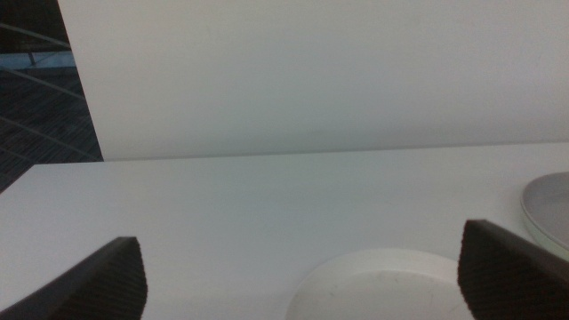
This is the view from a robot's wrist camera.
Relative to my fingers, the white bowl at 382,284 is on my right.
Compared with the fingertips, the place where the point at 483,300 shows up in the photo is lower.
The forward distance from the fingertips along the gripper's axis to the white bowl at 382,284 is 190 millimetres.
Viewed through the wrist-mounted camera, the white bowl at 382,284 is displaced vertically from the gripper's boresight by 156 millimetres down.
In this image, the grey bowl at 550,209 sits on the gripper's right.
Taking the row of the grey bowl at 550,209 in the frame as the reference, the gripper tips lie below it.
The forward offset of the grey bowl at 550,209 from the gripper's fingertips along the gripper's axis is 295 millimetres.
